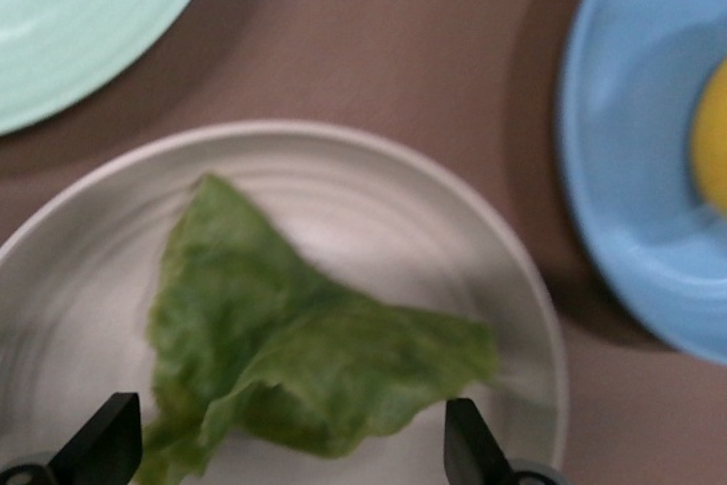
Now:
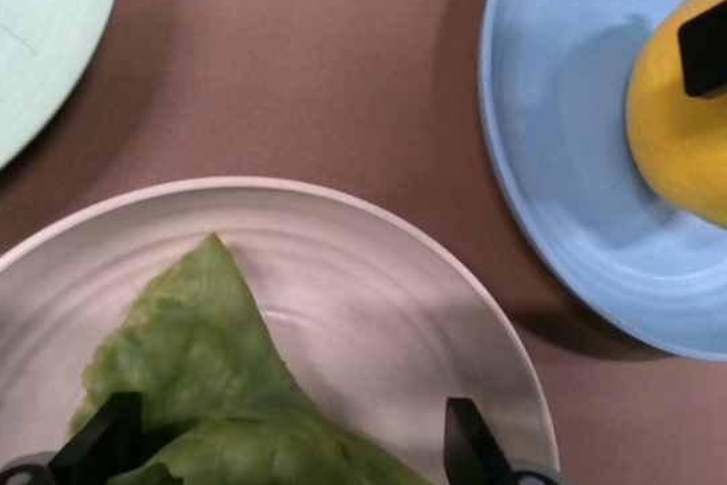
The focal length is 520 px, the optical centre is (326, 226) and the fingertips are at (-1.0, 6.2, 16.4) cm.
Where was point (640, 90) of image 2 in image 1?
[718, 98]
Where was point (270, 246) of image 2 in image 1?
[320, 190]
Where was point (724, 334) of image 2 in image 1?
out of view
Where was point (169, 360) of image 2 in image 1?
[213, 301]
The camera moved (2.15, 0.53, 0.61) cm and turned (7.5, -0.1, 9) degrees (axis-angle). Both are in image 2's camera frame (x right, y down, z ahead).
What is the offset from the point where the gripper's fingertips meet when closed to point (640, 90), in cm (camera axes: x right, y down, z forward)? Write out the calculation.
Match in image 1: (718, 98)
Lens distortion: small
Corrected for the turn = (718, 98) rotated by (-7.5, 0.1, -9) degrees = (689, 110)
Shift in x = 689 - 640 = 49 px
Pixels from centre = 689 - 326 = 363 px
Depth = (focal length × move right - pixels from centre × move ahead) / shift = (520 × 2.15 - 363 × 0.61) / 49 = (1118 - 221.43) / 49 = 896.57 / 49 = 18.3 cm
Right of the camera ≈ 11.2 cm
Down from the camera ≈ -4.8 cm
From the fingertips = (right, down, depth) - fingertips = (11.2, -4.8, 18.3) - (-1.0, 6.2, 16.4) = (12.2, -11.0, 1.9) cm
Between the fingers? no
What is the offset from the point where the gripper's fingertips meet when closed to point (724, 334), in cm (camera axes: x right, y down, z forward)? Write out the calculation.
Match in image 1: out of view, so can't triangulate
Depth ≈ 19.2 cm
Right of the camera ≈ 14.9 cm
Down from the camera ≈ 4.1 cm
From the fingertips = (right, down, depth) - fingertips = (14.9, 4.1, 19.2) - (-1.0, 6.2, 16.4) = (15.9, -2.1, 2.8) cm
Between the fingers? no
